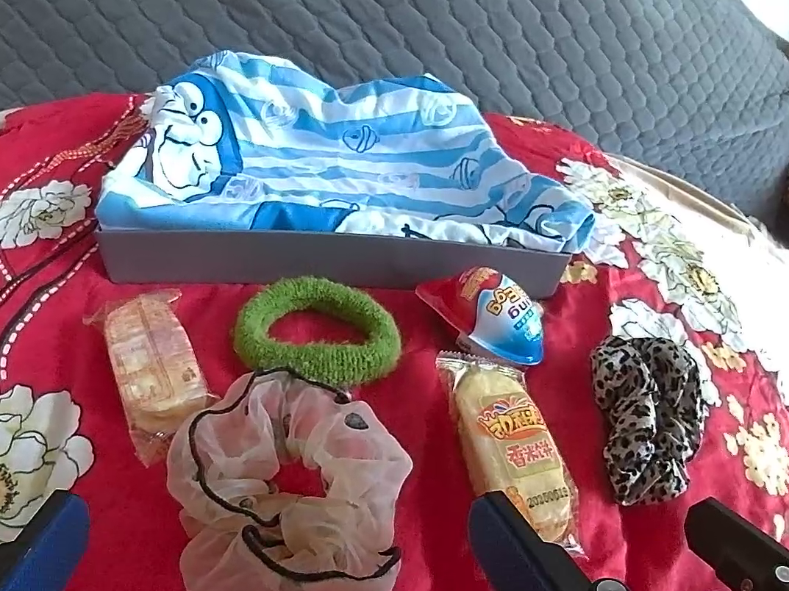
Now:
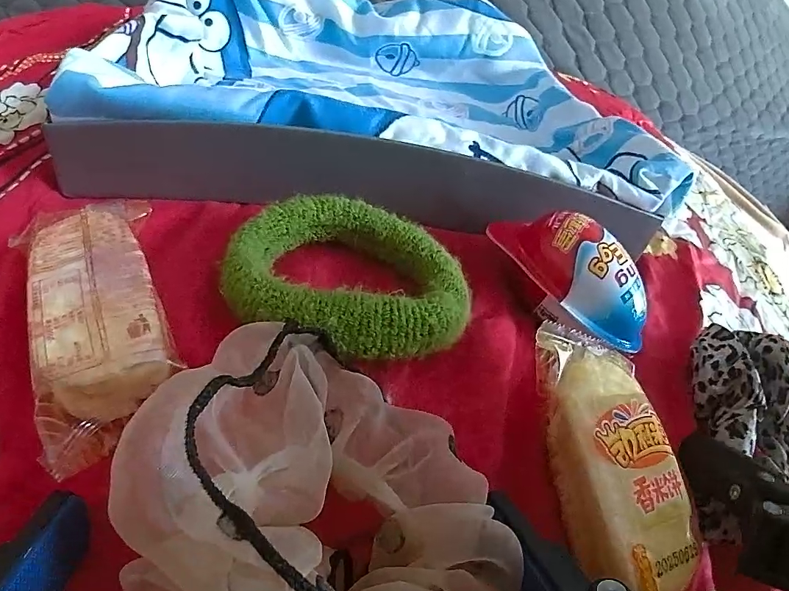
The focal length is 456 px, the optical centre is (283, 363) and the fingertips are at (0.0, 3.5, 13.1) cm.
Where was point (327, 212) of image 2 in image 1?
[302, 290]
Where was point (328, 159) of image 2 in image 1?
[301, 249]
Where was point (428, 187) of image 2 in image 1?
[375, 259]
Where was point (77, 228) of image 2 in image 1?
[136, 312]
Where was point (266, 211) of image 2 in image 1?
[261, 293]
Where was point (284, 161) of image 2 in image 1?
[270, 252]
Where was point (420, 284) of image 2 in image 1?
[366, 334]
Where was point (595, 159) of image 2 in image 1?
[516, 212]
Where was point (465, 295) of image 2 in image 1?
[395, 339]
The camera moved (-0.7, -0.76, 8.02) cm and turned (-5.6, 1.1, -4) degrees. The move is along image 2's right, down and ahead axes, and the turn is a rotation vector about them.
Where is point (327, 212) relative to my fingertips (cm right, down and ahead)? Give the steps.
In image 1: (302, 290)
Lens distortion: too large to triangulate
Depth ≈ 16.1 cm
Right of the camera ≈ 1.6 cm
Down from the camera ≈ -5.6 cm
Offset = (right, down, depth) - fingertips = (1.6, -5.6, 16.1) - (0.0, 3.5, 13.1) = (1.6, -9.1, 3.0) cm
Would the fingertips close on that exact spot? no
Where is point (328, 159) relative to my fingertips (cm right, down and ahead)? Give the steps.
In image 1: (301, 249)
Lens distortion: too large to triangulate
Depth ≈ 16.8 cm
Right of the camera ≈ 1.8 cm
Down from the camera ≈ -8.1 cm
Offset = (right, down, depth) - fingertips = (1.8, -8.1, 16.8) - (0.0, 3.5, 13.1) = (1.8, -11.6, 3.7) cm
Would the fingertips close on that exact spot? no
